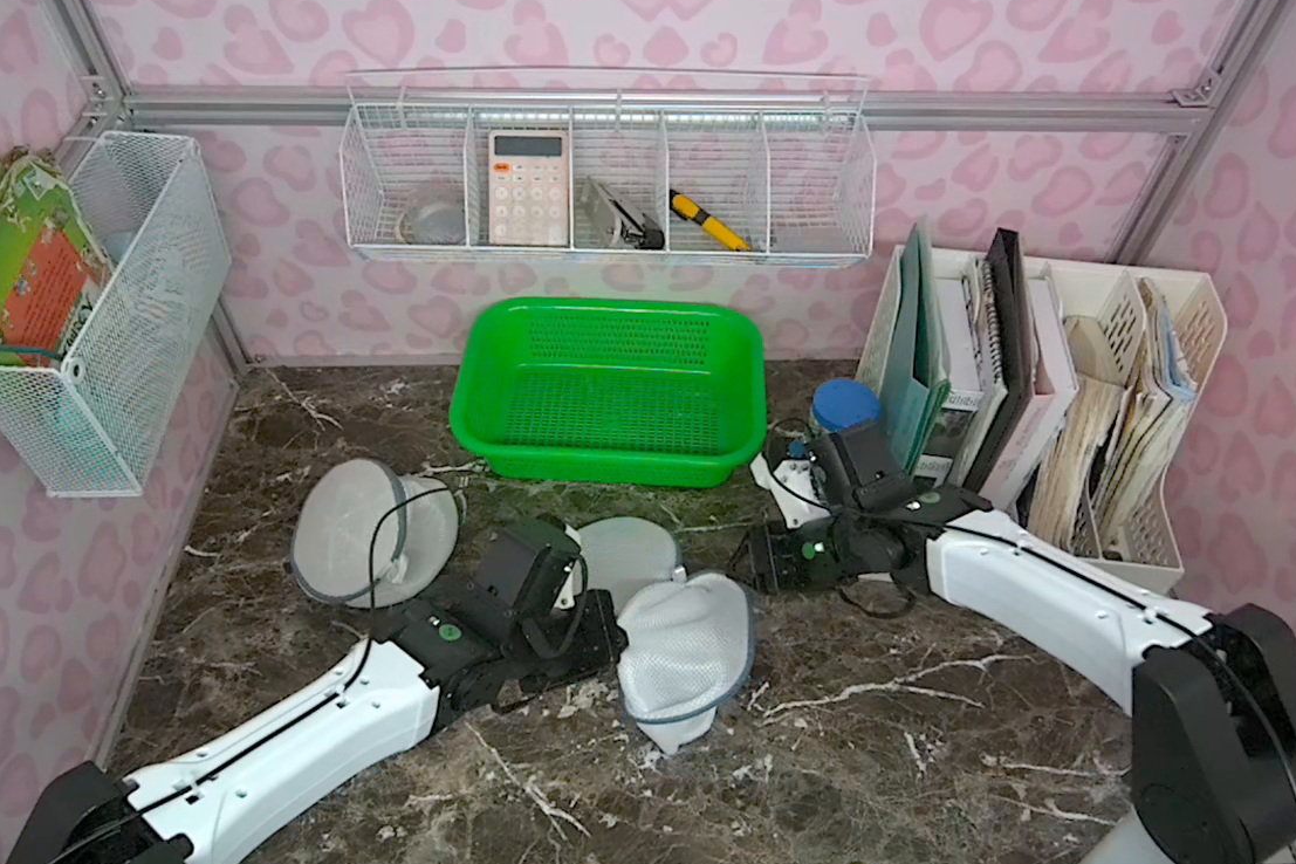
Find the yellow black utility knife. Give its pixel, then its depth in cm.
(677, 201), 100.6 cm
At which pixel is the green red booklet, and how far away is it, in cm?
(29, 260), 74.8 cm
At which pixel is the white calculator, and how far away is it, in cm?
(527, 168), 96.0 cm
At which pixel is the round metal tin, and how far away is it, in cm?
(433, 223), 94.7 cm
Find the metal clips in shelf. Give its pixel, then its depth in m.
(643, 231), 0.933 m
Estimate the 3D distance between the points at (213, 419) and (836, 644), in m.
0.883
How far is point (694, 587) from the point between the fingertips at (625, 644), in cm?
12.6
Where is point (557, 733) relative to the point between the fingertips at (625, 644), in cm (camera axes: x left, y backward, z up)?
6.8, -7.1, -10.8
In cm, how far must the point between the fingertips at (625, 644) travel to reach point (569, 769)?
15.5
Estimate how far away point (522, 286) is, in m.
1.184
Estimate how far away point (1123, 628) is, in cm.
50.4
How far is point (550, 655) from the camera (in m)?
0.673
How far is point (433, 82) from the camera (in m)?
0.966
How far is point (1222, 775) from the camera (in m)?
0.453
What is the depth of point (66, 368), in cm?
69.6
